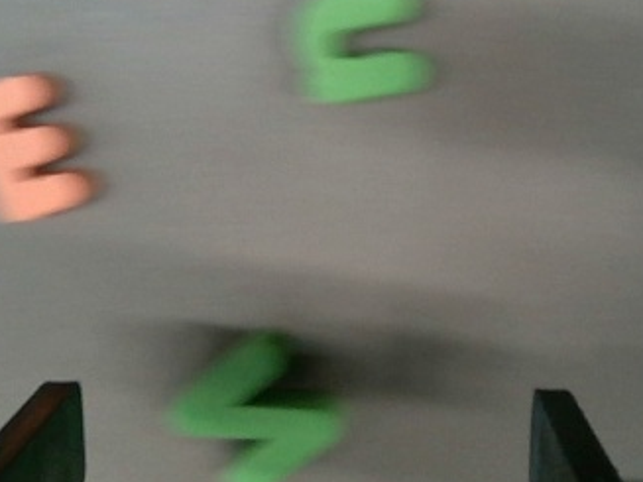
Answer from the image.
Prompt: If the photo is rotated 90 degrees clockwise, which ends up farther left: the chunky green foam S-like letter at pixel (252, 416) or the green foam C-shaped letter at pixel (360, 75)?
Response: the chunky green foam S-like letter

Prompt: In which direction, rightward or leftward from the camera, would a sideways sweep of the chunky green foam S-like letter at pixel (252, 416) bring it into contact with the green foam C-shaped letter at pixel (360, 75)?
Response: rightward

Prompt: Sweeping your eyes across this photo in one direction, from which side, right or left, should you start so that the chunky green foam S-like letter at pixel (252, 416) is seen before the green foam C-shaped letter at pixel (360, 75)?
Response: left

